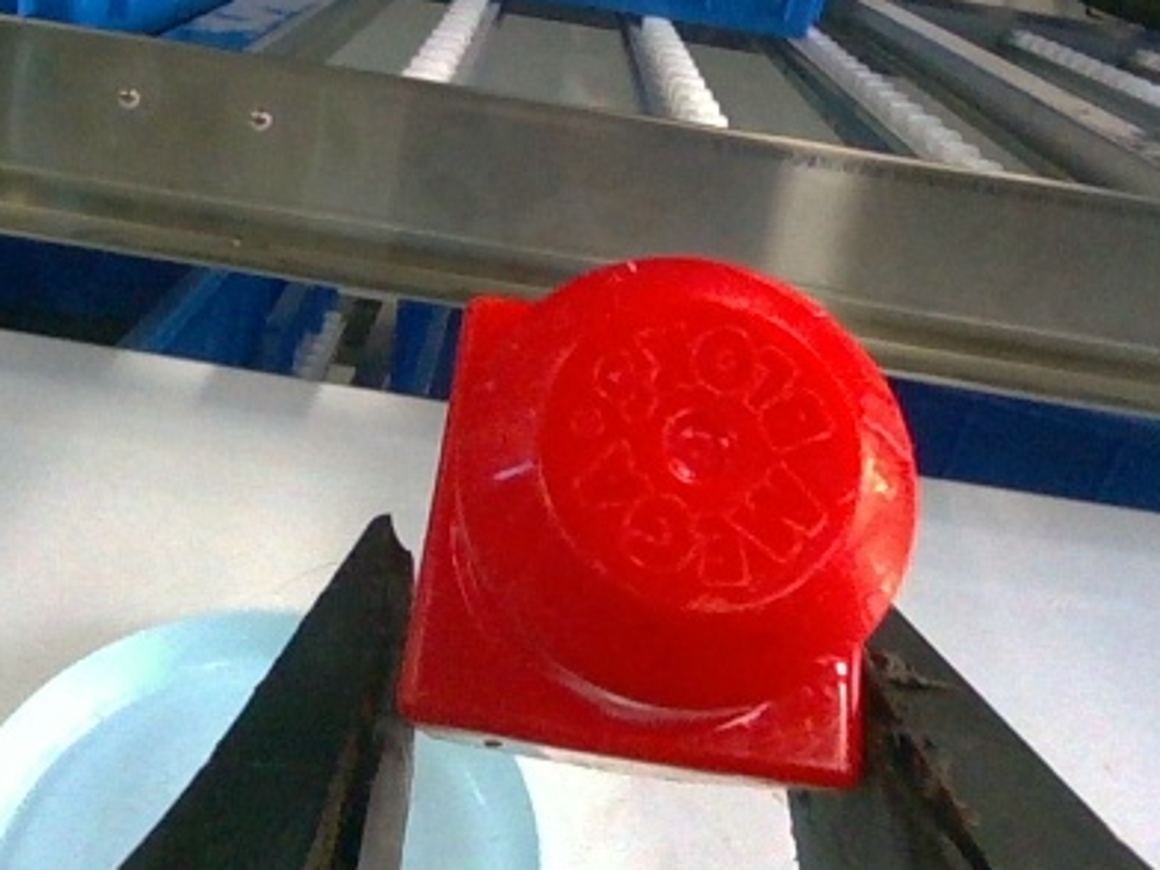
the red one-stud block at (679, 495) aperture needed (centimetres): 3
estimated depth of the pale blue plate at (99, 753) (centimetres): 40
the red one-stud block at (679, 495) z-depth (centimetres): 7
